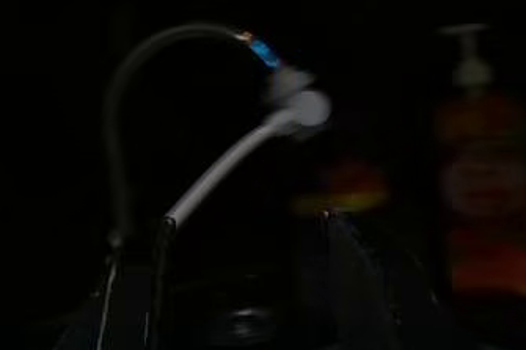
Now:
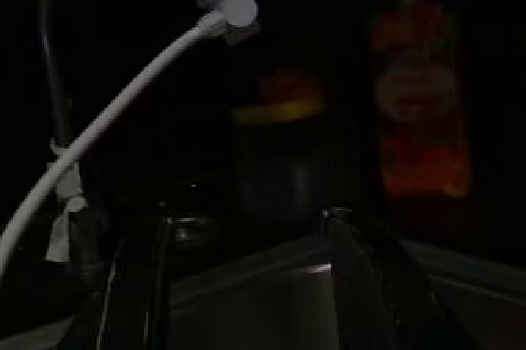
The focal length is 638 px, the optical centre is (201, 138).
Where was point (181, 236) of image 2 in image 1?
[242, 332]
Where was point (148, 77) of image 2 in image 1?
[215, 175]
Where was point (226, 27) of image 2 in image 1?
[297, 126]
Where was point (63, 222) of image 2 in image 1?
hidden
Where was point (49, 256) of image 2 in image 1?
out of view
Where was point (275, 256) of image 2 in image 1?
out of view
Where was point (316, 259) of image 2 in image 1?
out of view
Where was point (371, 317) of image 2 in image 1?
on the gripper
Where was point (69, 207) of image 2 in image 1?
hidden
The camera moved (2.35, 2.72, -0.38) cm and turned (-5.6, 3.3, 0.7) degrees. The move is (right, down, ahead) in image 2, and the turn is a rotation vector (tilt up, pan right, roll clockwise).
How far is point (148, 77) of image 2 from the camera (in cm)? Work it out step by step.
In image 1: (215, 175)
Lens distortion: small
With the camera's turn undone = (215, 175) rotated by (5.6, -3.3, -0.7) degrees = (178, 113)
Parallax in y = 113 - 77 = 36 px
Pixels from centre = 113 - 138 = -25 px
Depth = (focal length × move down - pixels from centre × move ahead) / parallax = (638 × 2.72 - (-25) × (-0.38)) / 36 = (1735.36 - 9.5) / 36 = 1725.86 / 36 = 47.9 cm
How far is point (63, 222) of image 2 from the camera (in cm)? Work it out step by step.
In image 1: hidden, so can't triangulate
Estimated depth ≈ 53.0 cm
